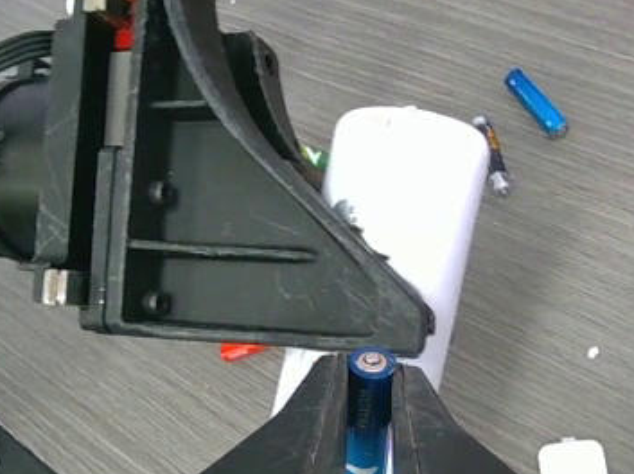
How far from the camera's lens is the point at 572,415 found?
291mm

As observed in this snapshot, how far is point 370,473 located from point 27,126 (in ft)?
0.46

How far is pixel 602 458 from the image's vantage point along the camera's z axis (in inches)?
10.97

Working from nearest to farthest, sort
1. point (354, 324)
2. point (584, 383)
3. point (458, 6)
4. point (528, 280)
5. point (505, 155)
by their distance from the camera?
1. point (354, 324)
2. point (584, 383)
3. point (528, 280)
4. point (505, 155)
5. point (458, 6)

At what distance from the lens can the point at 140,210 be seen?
190 millimetres

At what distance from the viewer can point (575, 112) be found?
0.34 meters

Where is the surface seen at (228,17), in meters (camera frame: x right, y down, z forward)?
(-0.053, -0.134, 0.449)

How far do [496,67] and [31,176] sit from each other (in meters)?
0.25

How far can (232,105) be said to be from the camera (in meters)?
0.19

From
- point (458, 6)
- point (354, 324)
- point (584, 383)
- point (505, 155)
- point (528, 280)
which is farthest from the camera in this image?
point (458, 6)

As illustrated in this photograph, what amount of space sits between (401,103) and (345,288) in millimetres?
220

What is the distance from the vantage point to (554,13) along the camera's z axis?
1.202ft

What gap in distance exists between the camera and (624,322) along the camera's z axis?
0.975 feet

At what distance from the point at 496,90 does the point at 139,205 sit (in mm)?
232

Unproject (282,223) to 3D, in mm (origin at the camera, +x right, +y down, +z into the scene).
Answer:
(-9, -3, 188)

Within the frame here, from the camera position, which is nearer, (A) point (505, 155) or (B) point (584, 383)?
(B) point (584, 383)

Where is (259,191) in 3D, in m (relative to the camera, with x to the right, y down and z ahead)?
(-0.015, -0.012, 0.191)

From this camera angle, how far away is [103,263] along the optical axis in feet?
0.61

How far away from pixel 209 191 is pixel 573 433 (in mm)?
193

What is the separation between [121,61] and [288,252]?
0.233 feet

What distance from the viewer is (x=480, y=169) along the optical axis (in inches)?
7.62

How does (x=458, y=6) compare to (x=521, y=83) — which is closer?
(x=521, y=83)

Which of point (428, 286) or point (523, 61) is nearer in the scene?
point (428, 286)
